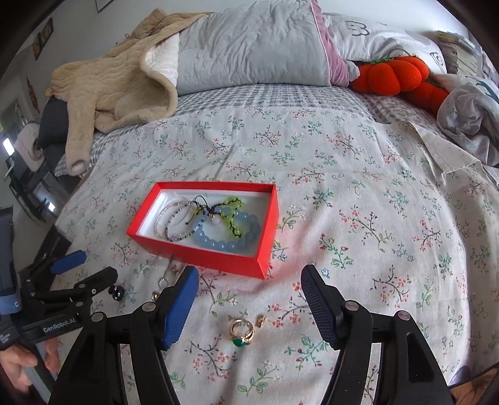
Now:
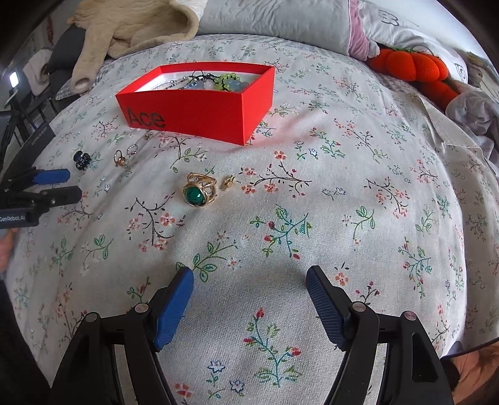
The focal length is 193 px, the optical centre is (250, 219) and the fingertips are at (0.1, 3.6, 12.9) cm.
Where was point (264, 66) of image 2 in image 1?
[265, 184]
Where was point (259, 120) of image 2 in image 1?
[271, 242]
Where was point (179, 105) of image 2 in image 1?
[198, 256]
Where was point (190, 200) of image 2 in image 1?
[237, 344]
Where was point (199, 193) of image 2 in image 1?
[242, 341]
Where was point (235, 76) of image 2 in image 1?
[239, 203]
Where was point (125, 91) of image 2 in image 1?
[135, 229]
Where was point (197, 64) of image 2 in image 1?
[196, 183]
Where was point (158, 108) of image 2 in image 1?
[177, 253]
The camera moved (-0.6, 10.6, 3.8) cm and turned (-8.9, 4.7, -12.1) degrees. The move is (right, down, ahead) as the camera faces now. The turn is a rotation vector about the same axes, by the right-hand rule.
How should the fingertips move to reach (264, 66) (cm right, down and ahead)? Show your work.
Same point in image 1: (265, 184)
Lens distortion: too large to triangulate
Depth: about 16.7 cm
Right of the camera: about 1.5 cm
Down from the camera: about -17.4 cm
From the fingertips = (right, down, depth) - fingertips = (1.5, -17.4, 16.7) - (0.1, 3.6, 12.9) = (1.4, -21.0, 3.8) cm
Would the fingertips close on that exact spot? no
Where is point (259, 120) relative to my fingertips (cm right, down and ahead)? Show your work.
Same point in image 1: (271, 242)
Lens distortion: too large to triangulate
Depth: about 19.0 cm
Right of the camera: about 0.9 cm
Down from the camera: about -10.8 cm
From the fingertips = (right, down, depth) - fingertips = (0.9, -10.8, 19.0) - (0.1, 3.6, 12.9) = (0.8, -14.4, 6.1) cm
Would the fingertips close on that exact spot? no
